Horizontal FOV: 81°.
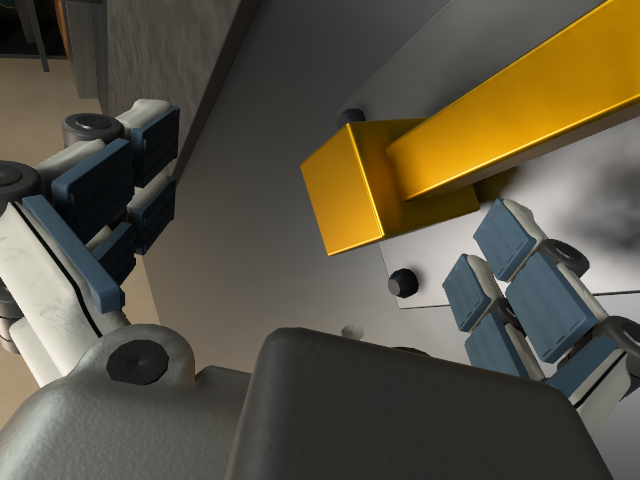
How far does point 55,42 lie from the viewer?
297.0 centimetres

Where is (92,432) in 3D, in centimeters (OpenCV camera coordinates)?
(-2.5, 2.1, 4.1)

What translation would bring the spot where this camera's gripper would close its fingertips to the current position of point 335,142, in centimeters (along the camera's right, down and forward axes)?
(0.4, -3.2, 2.4)

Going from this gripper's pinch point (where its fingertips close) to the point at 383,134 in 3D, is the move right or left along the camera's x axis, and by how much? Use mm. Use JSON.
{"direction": "right", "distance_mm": 26}

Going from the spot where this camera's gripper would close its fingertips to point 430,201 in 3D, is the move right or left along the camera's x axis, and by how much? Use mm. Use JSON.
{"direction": "right", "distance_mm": 49}

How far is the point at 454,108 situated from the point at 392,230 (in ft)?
0.18

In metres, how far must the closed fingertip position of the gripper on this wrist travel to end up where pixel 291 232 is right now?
0.33

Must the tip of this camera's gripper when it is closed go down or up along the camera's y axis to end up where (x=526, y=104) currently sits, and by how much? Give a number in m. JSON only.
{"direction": "up", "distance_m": 0.029}

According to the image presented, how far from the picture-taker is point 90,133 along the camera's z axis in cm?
9.7

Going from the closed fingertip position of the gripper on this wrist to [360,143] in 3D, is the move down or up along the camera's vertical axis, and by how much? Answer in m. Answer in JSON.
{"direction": "up", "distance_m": 0.029}

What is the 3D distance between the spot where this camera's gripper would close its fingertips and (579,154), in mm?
109

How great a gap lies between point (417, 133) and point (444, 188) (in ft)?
0.09

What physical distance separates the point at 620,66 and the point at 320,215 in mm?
132

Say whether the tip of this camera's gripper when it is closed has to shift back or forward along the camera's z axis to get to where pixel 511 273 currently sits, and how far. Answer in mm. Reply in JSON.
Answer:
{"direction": "back", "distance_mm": 21}

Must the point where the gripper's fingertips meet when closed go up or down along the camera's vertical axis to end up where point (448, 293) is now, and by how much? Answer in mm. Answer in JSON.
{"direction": "down", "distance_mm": 36}

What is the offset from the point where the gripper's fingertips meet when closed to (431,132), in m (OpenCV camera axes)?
(0.041, -0.029, -0.002)

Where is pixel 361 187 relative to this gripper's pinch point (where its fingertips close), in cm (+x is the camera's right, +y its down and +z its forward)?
(1.5, -1.0, 1.5)

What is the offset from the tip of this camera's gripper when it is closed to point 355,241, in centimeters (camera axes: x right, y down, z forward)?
(1.3, 1.4, 2.8)

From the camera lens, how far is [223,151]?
62.0cm

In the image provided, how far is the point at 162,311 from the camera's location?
69.33 inches
